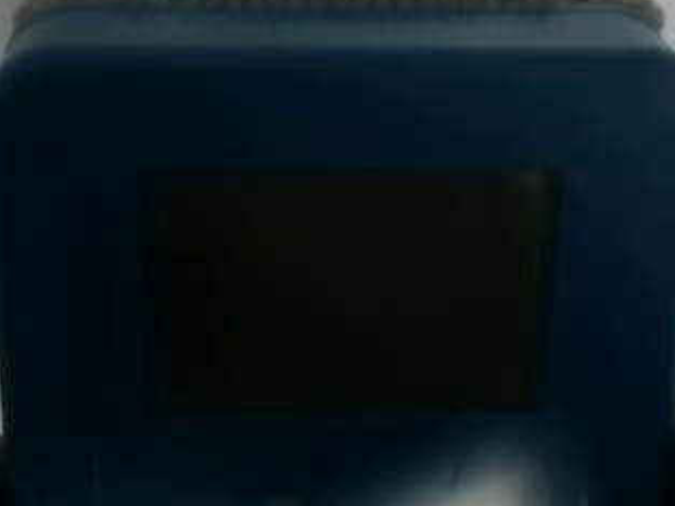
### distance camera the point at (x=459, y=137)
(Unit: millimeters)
Roughly 94 millimeters.

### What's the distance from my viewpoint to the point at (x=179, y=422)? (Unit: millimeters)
Somewhere near 99 millimeters.

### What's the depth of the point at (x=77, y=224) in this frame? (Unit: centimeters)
The depth is 9.5 centimeters.

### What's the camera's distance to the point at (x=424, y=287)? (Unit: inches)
Looks like 3.8 inches.

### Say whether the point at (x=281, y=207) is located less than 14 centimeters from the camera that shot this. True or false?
true

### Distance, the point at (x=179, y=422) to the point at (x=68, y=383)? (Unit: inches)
My estimate is 0.3 inches.

